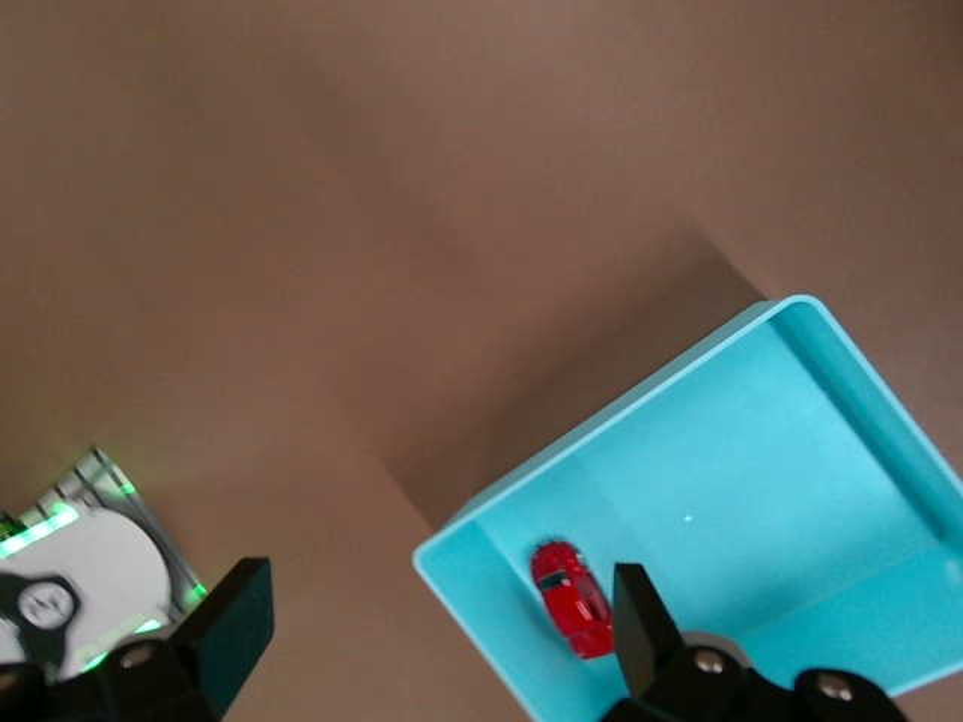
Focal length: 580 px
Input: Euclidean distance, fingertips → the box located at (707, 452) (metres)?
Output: 0.345 m
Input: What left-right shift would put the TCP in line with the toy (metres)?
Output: 0.083 m right
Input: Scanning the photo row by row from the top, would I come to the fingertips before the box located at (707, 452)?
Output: no
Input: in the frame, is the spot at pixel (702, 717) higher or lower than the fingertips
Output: lower
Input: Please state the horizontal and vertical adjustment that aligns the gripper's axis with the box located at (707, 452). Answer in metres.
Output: 0.188 m right; 0.043 m down
